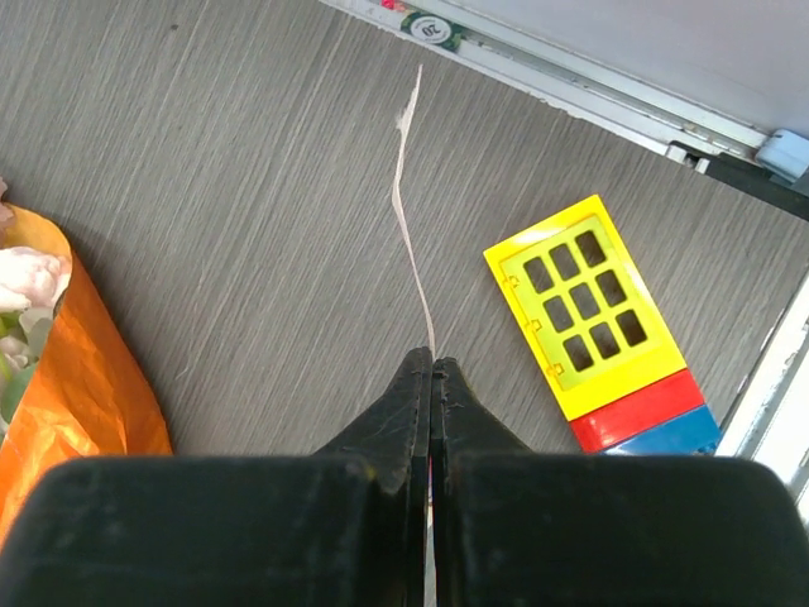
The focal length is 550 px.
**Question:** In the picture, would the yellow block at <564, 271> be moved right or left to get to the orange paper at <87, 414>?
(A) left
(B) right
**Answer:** A

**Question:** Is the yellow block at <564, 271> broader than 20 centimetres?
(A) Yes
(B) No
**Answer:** B

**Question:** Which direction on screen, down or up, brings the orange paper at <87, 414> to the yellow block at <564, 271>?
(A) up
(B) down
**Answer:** A

